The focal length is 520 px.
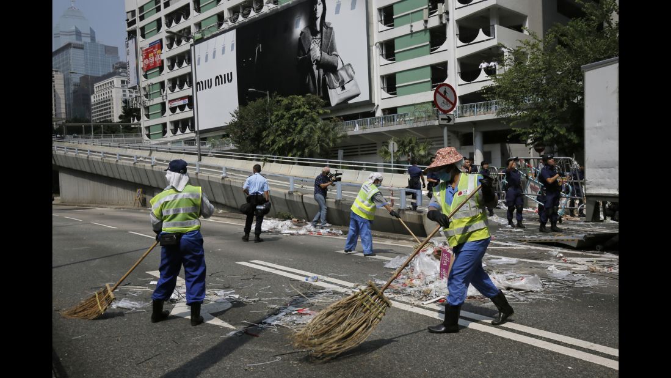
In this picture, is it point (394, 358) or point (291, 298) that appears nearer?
point (394, 358)

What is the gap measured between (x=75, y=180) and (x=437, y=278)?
128 feet

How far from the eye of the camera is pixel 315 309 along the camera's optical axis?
580cm

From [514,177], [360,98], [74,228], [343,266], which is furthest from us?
[360,98]

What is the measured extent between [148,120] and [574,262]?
244 ft

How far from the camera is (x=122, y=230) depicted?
52.7 ft

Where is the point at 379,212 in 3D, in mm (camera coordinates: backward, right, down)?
(-13555, 1148, 614)

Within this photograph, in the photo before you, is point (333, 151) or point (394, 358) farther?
point (333, 151)

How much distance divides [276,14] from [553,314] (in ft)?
170

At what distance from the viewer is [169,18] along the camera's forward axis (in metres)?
70.2

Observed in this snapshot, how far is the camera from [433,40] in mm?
40000

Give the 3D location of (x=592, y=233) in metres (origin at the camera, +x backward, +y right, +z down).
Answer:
(-10.19, 5.05, 0.88)

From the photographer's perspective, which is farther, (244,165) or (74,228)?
(244,165)

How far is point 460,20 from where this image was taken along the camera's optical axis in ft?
122

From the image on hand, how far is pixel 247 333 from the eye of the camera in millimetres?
5008

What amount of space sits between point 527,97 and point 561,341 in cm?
2267

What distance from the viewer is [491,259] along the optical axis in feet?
28.5

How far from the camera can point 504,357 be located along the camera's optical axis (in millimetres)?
4105

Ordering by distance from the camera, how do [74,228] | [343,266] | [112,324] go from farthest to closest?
[74,228] > [343,266] > [112,324]

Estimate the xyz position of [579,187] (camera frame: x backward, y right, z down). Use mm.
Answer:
(-15133, 7104, -45)

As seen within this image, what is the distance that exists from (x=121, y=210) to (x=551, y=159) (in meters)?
23.4

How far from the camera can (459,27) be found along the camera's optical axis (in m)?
38.3

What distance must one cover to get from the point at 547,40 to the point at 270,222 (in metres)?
17.0
